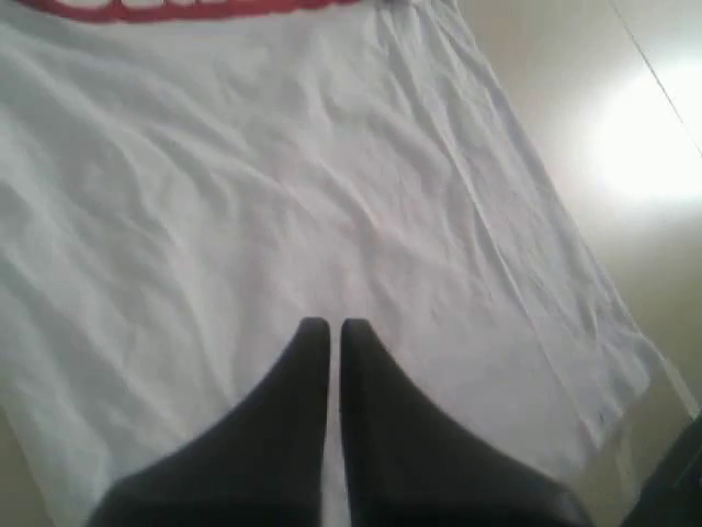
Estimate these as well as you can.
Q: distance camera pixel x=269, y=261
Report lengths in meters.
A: About 0.32 m.
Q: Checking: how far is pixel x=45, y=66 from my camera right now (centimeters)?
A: About 30 cm.
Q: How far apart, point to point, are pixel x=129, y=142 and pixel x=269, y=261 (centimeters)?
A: About 10 cm.
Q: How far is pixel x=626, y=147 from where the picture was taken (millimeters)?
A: About 582 mm.
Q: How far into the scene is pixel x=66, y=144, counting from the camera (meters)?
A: About 0.29 m.
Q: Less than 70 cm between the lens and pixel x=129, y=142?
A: Yes.
